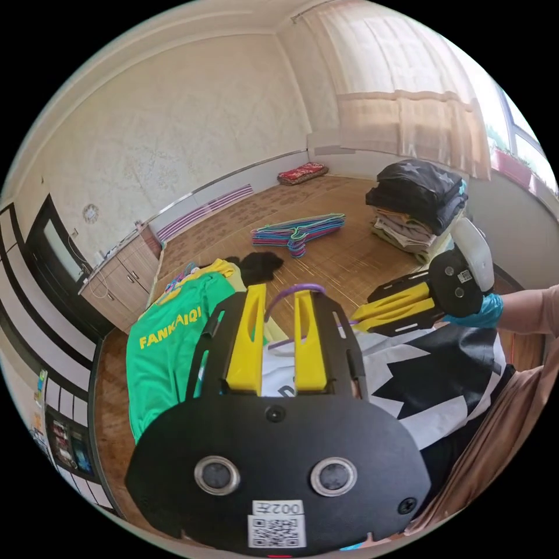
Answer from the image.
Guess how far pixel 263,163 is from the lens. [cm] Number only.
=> 211.6
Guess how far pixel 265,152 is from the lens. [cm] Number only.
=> 203.6
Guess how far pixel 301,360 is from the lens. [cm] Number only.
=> 7.0
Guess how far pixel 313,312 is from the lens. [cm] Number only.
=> 9.6
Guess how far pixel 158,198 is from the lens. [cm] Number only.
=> 169.0
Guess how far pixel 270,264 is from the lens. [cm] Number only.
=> 78.3
